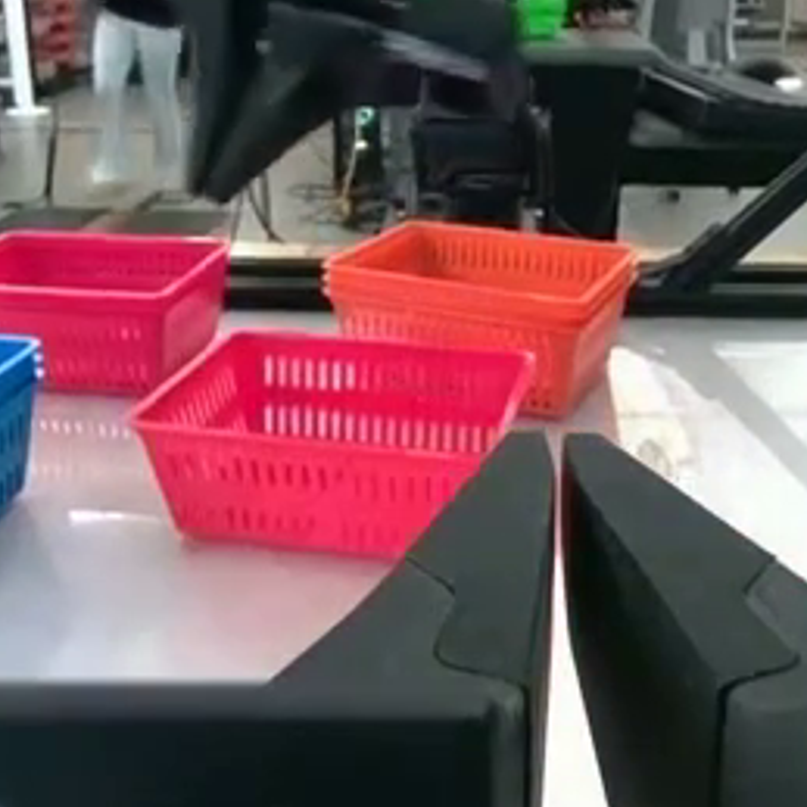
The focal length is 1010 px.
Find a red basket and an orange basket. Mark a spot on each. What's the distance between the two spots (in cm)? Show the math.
Red basket: at (341, 412), depth ≈ 51.5 cm
Orange basket: at (465, 288), depth ≈ 52.7 cm
Gap in the image plane ≈ 9.0 cm
Depth gap = 52.7 - 51.5 = 1.2 cm
Distance = √(gap in the image plane² + depth gap²) = √(9.0² + 1.2²) = 9.1 cm
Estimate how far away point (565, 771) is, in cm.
31.0
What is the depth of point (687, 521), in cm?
8.1
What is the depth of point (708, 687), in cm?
6.1
